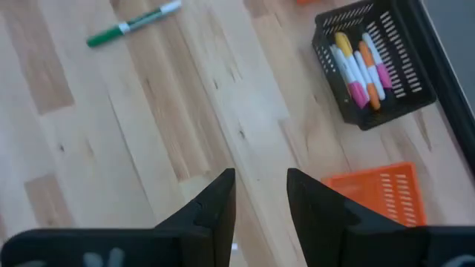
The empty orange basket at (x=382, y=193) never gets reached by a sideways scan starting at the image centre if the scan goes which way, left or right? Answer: left
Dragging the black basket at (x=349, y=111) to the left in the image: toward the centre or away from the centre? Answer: toward the centre
